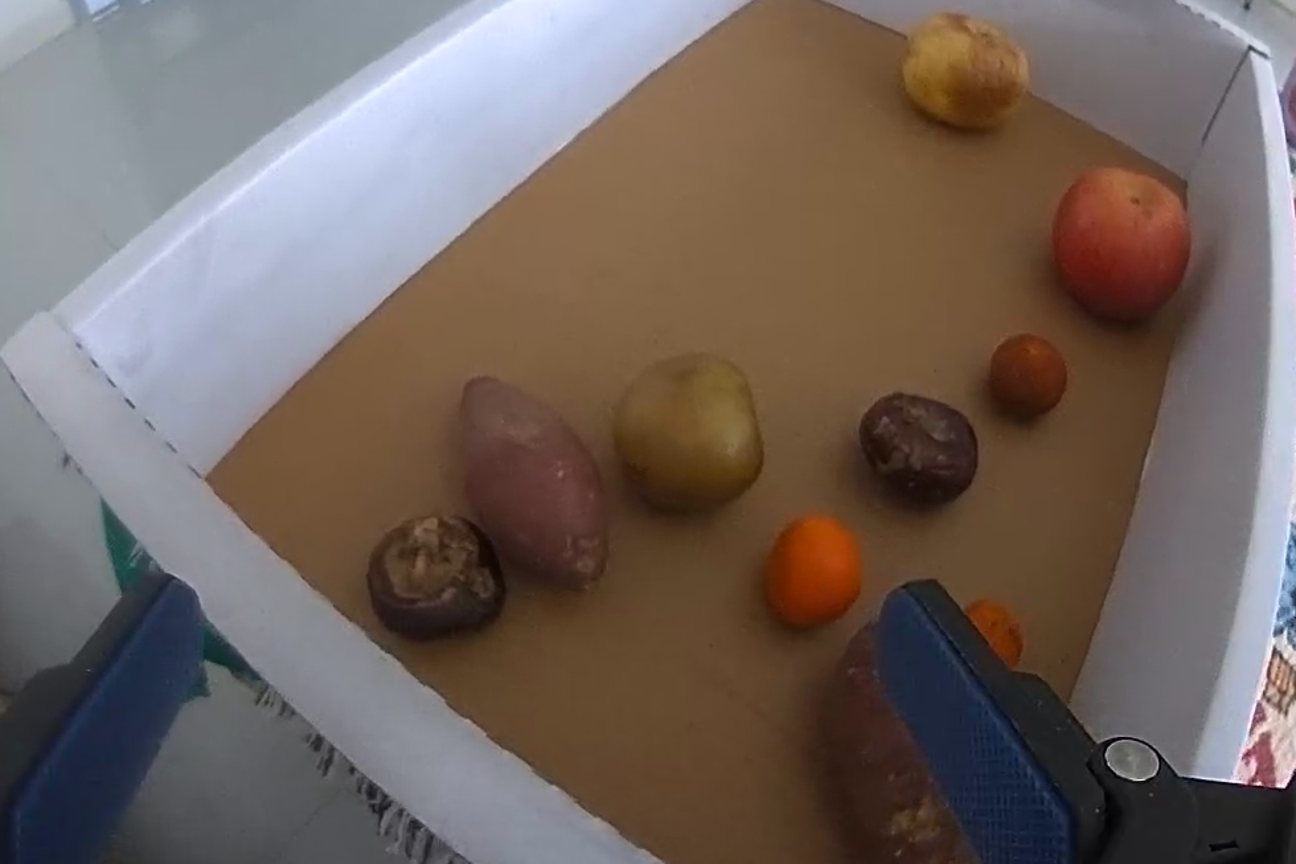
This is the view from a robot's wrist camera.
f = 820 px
Question: Can you tell whether the dark brown wrinkled fruit located at [438, 581] is broader than 0.7 inches?
Answer: yep

Question: Which sits closer to the camera, the white box located at [254, 277] or the large yellow fruit located at [967, 73], in this frame? Reply in plain English.
Answer: Between the white box located at [254, 277] and the large yellow fruit located at [967, 73], the lens is nearest to the white box.

Question: how wide the sweet potato located at [533, 486] is? Reply in plain English.
Answer: The real width of the sweet potato located at [533, 486] is roughly 1.6 inches.

Question: distance from camera to the sweet potato located at [533, 486]? Reply in plain English.
Answer: From the viewpoint of this photo, the sweet potato located at [533, 486] is 9.2 inches away.

